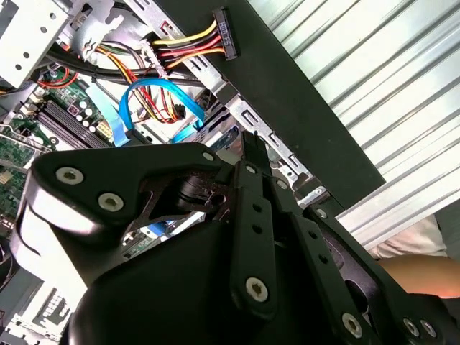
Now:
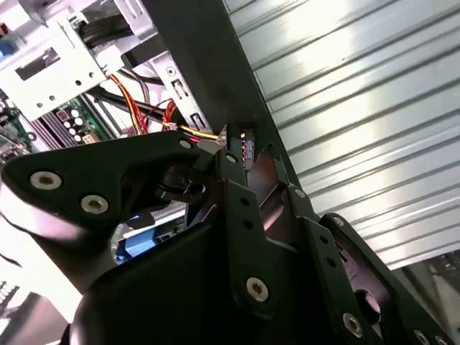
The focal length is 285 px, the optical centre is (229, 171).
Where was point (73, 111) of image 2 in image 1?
[81, 103]
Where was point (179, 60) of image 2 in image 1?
out of view
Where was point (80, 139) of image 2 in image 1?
[94, 129]
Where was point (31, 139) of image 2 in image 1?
[55, 143]
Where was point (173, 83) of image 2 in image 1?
out of view
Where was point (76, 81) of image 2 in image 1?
[41, 28]
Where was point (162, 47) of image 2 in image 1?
out of view
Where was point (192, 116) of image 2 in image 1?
[162, 27]
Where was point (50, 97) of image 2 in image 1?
[24, 54]
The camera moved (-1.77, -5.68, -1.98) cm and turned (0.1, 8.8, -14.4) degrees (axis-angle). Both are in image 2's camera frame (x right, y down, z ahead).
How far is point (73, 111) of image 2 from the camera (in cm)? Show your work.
Same point in image 1: (81, 103)
Lens distortion: small
Corrected for the turn = (81, 103) rotated by (-0.1, -8.8, 14.4) degrees = (45, 53)
Parallax in y = 53 - 111 = -58 px
Pixels from centre = 53 - 171 = -118 px
Depth = (focal length * move down - pixels from centre * move ahead) / parallax = (285 * (-5.68) - (-118) * (-1.98)) / (-58) = (-1618.8 - 233.64) / (-58) = -1852.44 / (-58) = 31.9 cm
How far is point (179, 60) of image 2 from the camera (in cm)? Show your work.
Same point in image 1: out of view, so can't triangulate
Depth ~ 15.1 cm
